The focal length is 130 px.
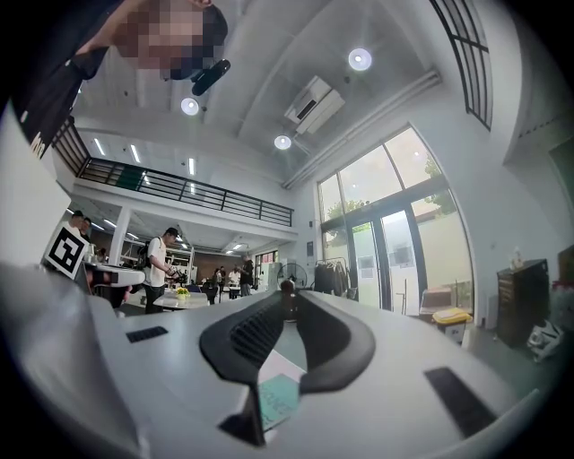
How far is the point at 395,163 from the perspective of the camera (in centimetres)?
261.5

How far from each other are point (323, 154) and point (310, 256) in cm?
324.8

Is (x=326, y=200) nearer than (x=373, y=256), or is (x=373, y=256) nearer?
(x=373, y=256)

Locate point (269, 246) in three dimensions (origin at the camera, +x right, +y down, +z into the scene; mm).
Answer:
(-1022, 951, 6219)

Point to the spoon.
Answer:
(288, 290)

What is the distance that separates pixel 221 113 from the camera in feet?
11.655

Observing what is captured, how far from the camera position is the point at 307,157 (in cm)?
511.9

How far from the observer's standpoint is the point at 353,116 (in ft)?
10.625

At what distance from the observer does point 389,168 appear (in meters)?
2.752

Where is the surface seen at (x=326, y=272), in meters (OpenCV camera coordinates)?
(0.898, 1.170, 3.243)

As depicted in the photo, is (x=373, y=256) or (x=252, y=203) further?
(x=252, y=203)

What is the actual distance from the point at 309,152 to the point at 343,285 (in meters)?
4.281

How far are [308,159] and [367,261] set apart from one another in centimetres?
408.1

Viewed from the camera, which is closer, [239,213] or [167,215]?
[167,215]

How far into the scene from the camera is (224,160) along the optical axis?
167.29 inches

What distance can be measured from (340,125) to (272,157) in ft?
9.688

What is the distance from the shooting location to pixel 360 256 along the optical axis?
3064 mm

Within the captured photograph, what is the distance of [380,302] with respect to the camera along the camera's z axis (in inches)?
94.08
